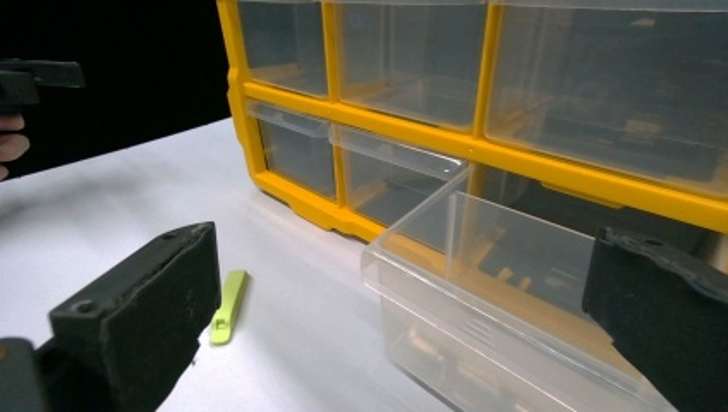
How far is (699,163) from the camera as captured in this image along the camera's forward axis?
0.504 feet

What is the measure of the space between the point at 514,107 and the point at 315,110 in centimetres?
15.9

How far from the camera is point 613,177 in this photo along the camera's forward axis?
0.574ft

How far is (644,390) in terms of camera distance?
3.62 inches

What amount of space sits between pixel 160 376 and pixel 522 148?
19.3 cm

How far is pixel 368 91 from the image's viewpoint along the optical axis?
0.864ft

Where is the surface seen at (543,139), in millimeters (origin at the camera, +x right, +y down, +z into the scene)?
(93, -34, 193)

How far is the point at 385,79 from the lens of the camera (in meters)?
0.250

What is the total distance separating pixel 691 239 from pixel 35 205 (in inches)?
22.65

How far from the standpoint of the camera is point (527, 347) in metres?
0.122

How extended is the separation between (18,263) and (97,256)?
0.225 feet

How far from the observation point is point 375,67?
252 mm

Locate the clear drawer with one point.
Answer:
(507, 284)

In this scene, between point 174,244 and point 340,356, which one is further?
point 340,356

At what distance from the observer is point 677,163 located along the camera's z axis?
0.520 ft

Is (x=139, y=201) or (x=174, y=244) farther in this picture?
(x=139, y=201)

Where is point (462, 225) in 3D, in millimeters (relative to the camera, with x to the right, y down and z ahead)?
(57, 12, 216)
